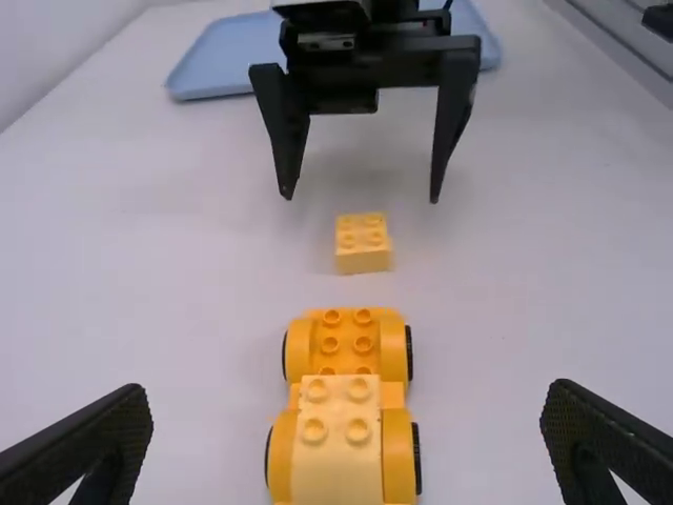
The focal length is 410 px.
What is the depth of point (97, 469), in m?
0.081
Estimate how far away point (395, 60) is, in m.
0.232
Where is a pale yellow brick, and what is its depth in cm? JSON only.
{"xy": [337, 442], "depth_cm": 14.9}
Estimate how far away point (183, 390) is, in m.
0.213
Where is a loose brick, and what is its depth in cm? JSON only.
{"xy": [362, 244], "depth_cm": 24.8}
